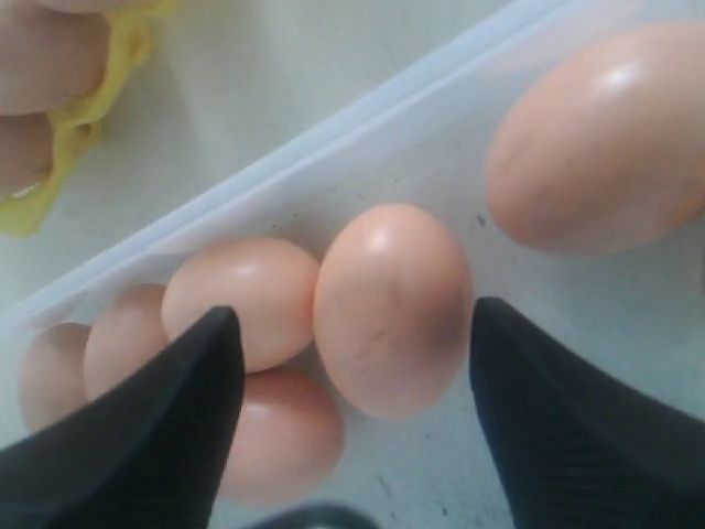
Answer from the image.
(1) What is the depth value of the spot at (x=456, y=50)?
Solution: 15.3 centimeters
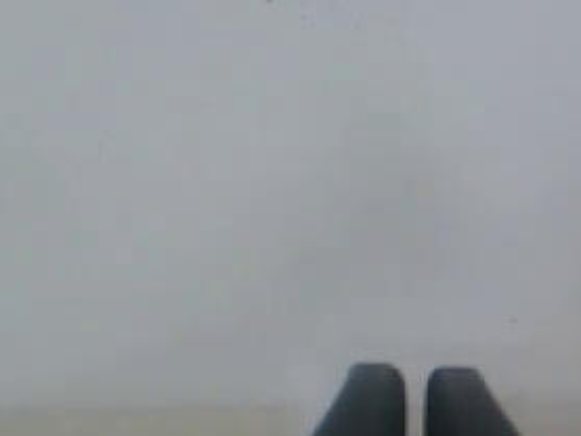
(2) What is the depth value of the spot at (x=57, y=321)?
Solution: 65.6 centimeters
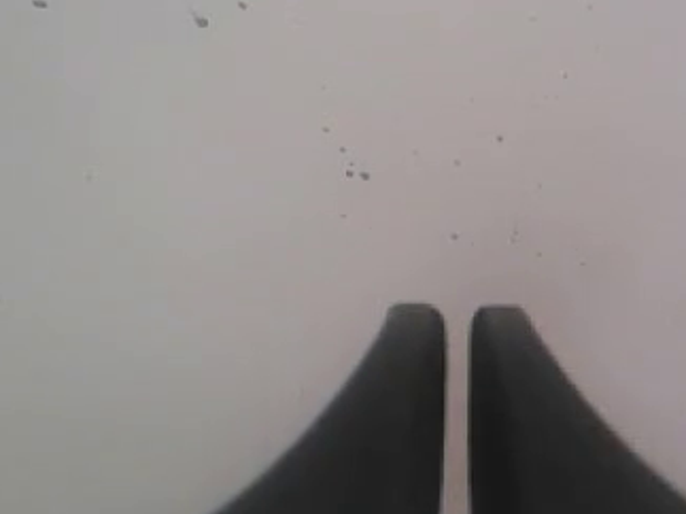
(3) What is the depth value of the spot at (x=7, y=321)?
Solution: 63.0 centimeters
